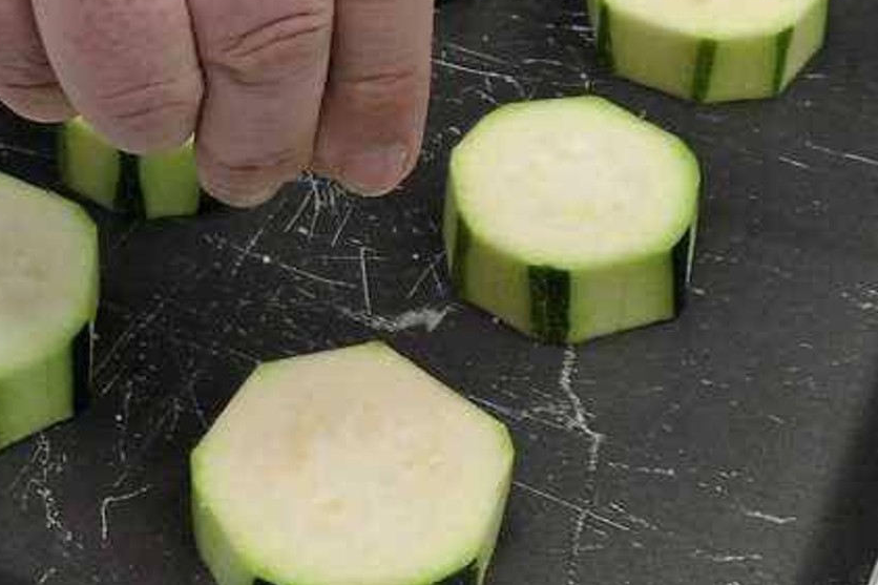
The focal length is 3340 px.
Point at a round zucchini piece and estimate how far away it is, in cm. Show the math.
Position in the image: (350, 499)
Opposite edges: (196, 528), (513, 463)
Size in pixels = √((513 − 196)² + (528 − 463)²) = 324 px
Real size ≈ 5.2 cm
Depth = focal length × real size / size in pixels = 3340 × 5.2 / 324 = 53.6 cm
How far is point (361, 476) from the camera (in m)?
0.540
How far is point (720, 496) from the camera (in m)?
0.552
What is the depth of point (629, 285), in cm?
57.3
